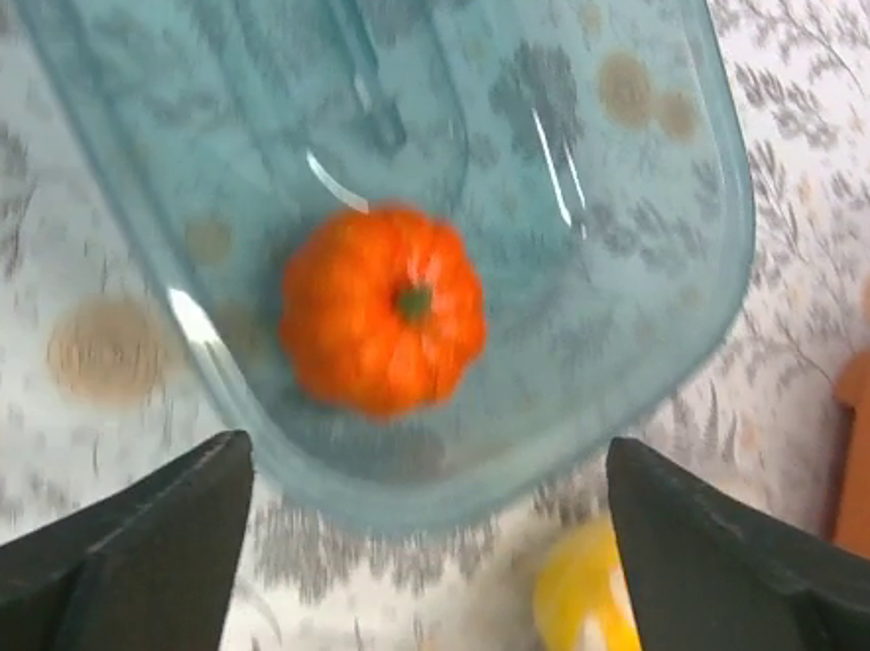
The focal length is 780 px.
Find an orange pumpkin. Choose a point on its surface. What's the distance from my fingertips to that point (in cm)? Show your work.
Where the fingertips would meet: at (428, 452), depth ~ 14.9 cm
Orange pumpkin: at (384, 309), depth ~ 27.1 cm
Forward = object depth - fingertip depth = 27.1 - 14.9 = 12.2 cm
Right of the fingertips ~ -1.6 cm
Down from the fingertips ~ -3.5 cm
Straight-line distance = sqrt(forward**2 + right**2 + down**2) = sqrt(12.2**2 + (-1.6)**2 + (-3.5)**2) = 12.8 cm
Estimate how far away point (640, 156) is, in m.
0.41
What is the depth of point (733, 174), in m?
0.45
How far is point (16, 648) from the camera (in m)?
0.07
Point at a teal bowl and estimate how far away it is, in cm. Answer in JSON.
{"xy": [685, 177], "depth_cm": 42.9}
